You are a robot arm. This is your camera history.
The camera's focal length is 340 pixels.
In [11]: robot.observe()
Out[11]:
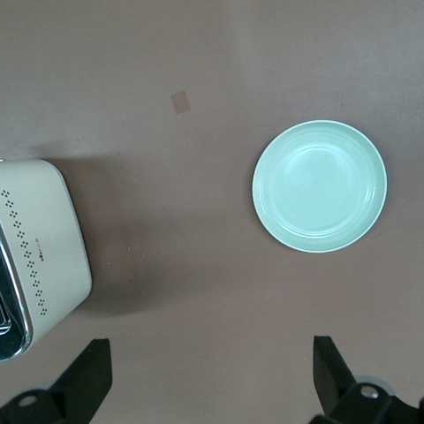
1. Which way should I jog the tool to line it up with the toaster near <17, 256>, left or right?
Left
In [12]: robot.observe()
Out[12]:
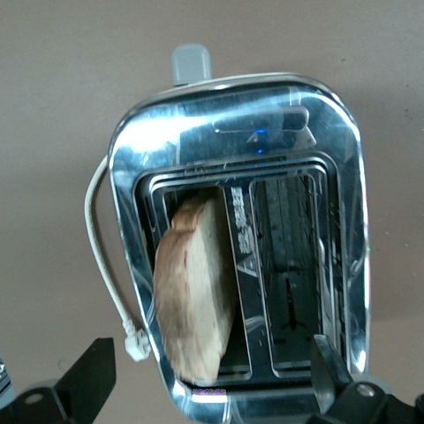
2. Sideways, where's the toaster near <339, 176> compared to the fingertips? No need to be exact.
Right 68 mm
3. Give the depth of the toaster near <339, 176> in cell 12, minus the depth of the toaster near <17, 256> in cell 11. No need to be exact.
-222 mm
